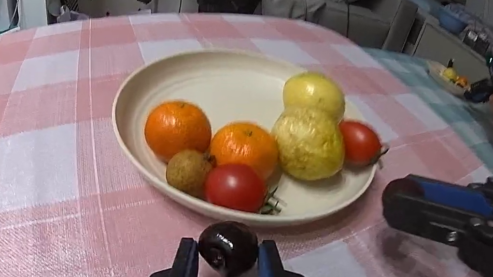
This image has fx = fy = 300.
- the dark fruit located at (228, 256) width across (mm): 25
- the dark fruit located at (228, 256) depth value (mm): 118
